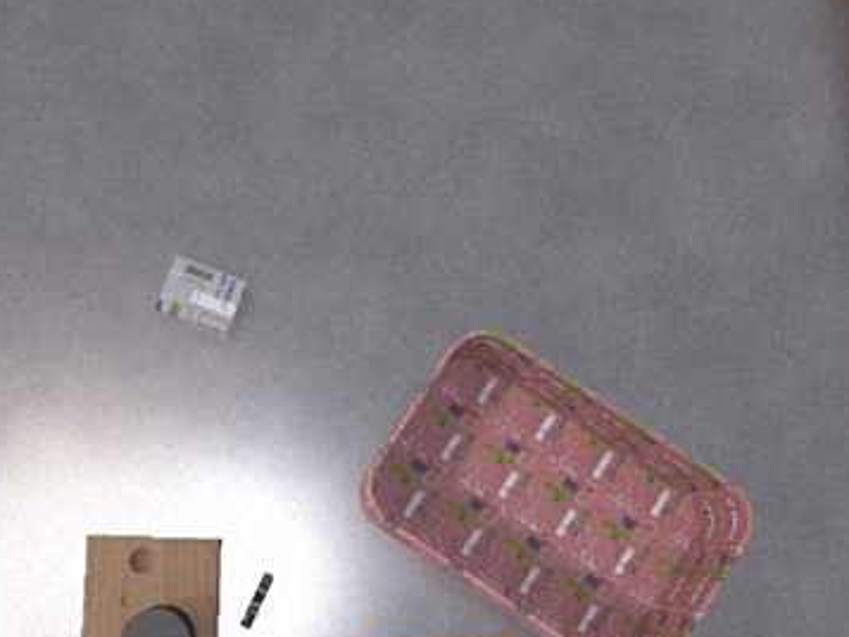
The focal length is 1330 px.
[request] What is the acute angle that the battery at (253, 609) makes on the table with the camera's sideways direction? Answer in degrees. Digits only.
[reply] 66
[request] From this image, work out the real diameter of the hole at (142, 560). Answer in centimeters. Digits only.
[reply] 1.8
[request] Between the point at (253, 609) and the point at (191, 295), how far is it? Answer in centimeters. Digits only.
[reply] 23.4
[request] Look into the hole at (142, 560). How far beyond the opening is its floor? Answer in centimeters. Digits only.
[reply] 1.4
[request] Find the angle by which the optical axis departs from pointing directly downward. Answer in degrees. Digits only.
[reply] 11
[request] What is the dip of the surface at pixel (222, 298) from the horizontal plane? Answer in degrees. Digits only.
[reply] 1
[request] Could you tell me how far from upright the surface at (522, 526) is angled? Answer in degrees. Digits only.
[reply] 90
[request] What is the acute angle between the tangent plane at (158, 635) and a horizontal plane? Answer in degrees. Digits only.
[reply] 0
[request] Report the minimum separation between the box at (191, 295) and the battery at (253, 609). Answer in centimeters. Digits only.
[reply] 17.4
